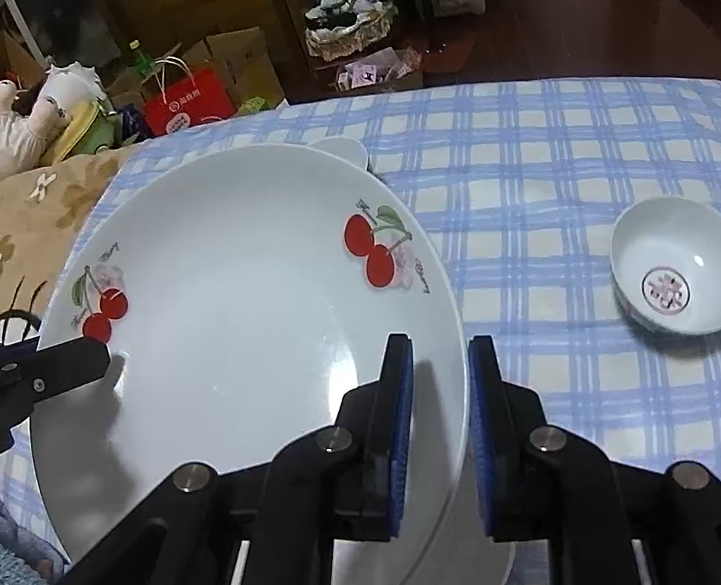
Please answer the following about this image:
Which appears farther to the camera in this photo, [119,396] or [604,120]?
[604,120]

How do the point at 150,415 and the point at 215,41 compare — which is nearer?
the point at 150,415

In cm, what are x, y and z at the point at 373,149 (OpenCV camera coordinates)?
(1.2, -15.3, 48.5)

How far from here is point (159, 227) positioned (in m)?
0.186

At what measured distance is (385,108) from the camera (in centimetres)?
51.3

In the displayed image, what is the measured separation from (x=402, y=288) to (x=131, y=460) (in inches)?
5.29

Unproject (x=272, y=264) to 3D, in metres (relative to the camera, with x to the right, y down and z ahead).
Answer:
(-0.034, -0.010, 0.178)

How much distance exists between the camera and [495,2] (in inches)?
59.58

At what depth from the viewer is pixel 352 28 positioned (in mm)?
1206

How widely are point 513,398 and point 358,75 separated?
4.189ft

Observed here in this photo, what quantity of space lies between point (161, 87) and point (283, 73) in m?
0.514

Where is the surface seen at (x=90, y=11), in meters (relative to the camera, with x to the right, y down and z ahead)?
(-1.165, -1.059, 1.411)

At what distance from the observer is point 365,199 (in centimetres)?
15.0

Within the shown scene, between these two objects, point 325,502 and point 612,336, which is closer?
point 325,502

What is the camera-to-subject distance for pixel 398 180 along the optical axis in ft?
1.472

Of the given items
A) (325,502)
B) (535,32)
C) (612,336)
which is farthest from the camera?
(535,32)

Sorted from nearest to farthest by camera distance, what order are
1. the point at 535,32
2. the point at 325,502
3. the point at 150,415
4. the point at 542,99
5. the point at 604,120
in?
the point at 325,502 < the point at 150,415 < the point at 604,120 < the point at 542,99 < the point at 535,32

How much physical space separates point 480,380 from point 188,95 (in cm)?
122.3

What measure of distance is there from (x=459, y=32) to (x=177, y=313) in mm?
1547

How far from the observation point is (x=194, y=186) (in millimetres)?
180

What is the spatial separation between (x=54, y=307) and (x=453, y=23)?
1650mm

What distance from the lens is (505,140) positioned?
0.433 metres

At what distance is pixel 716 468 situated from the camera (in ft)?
0.731
